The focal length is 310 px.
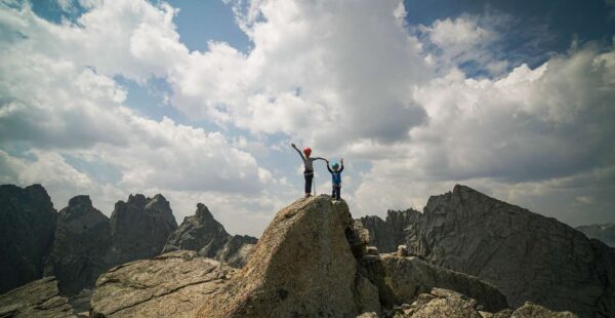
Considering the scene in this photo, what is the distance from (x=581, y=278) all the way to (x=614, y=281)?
604 cm

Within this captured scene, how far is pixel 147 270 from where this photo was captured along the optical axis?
2306cm

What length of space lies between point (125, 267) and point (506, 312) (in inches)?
1004

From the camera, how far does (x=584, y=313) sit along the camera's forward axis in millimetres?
71938

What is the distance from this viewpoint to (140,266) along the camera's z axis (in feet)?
78.4

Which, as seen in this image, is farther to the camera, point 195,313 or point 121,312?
point 121,312

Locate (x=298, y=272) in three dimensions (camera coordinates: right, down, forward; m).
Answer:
(-0.40, 5.23, 14.40)

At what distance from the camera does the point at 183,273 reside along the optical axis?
22.1 meters

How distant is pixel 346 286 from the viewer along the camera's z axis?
606 inches

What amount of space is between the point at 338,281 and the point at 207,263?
1283 cm

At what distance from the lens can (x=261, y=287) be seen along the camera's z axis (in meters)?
13.2

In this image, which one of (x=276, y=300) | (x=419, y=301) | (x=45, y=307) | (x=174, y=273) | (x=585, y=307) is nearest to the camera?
(x=276, y=300)

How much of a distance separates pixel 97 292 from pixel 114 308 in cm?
346

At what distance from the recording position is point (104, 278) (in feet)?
75.4

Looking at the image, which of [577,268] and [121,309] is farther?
[577,268]

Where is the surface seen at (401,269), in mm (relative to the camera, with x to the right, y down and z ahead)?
(5463, 6418, 18172)

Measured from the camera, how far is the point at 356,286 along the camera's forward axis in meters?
16.1

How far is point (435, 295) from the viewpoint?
16.6m

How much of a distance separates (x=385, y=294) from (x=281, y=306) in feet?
22.0

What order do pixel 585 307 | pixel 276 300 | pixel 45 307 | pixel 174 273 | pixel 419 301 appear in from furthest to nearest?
pixel 585 307 → pixel 45 307 → pixel 174 273 → pixel 419 301 → pixel 276 300

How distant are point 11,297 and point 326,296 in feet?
104

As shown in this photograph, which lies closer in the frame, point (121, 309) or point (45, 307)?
point (121, 309)

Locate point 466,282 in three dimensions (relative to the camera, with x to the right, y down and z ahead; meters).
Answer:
(12.21, 9.46, 23.89)
